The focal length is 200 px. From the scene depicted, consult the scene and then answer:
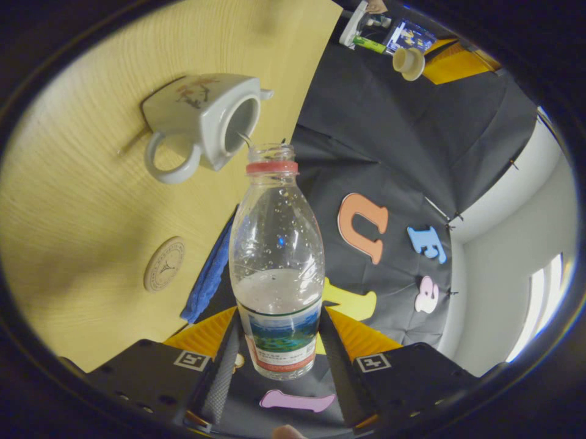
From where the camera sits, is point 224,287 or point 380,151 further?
point 380,151

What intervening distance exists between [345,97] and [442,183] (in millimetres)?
934

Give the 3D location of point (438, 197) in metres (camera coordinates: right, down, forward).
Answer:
(1.111, -0.199, 1.181)

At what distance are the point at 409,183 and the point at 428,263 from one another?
0.619 metres

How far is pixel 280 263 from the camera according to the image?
0.325 ft

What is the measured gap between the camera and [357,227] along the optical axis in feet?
2.856

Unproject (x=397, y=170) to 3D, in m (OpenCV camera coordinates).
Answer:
(0.679, -0.362, 1.102)

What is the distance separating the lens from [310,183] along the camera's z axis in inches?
34.68

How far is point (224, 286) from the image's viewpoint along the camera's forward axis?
1.970 feet

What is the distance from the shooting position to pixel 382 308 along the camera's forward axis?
2.393ft

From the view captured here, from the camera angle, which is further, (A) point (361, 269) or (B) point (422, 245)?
(B) point (422, 245)

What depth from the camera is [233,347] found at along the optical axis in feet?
0.293

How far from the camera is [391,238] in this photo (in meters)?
0.933

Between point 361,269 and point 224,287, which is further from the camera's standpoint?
point 361,269

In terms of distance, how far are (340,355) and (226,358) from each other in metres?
0.059

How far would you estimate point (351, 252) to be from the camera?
80.4 centimetres

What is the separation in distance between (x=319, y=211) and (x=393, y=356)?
781 millimetres
